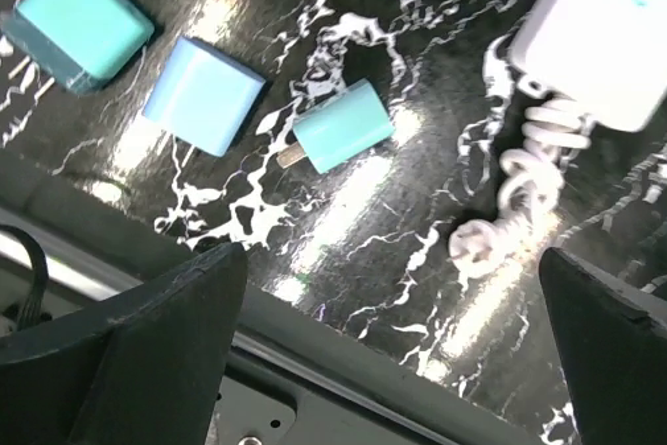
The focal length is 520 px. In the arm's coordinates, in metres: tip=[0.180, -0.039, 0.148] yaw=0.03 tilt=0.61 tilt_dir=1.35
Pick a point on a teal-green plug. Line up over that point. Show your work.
Teal-green plug: at (350, 123)
Where the gripper would land: (353, 159)
Error right in the picture ≈ -0.005 m
Error up in the picture ≈ 0.026 m
Picture right, in the arm's axes = (cos(yaw), sin(yaw)) = (cos(0.03), sin(0.03)) = (1.000, 0.030)
Picture up, in the arm's axes = (-sin(yaw), cos(yaw)) = (-0.030, 1.000)
Move = error right × picture right + error up × picture up = -0.005 × (1.000, 0.030) + 0.026 × (-0.030, 1.000) = (-0.006, 0.026) m
Target = tip + move = (0.180, -0.039) + (-0.006, 0.026) = (0.174, -0.013) m
Distance to move = √((-0.006)² + 0.026²) = 0.027 m
Lined up before moving (within 0.02 m)? 0.027 ≥ 0.02, so no
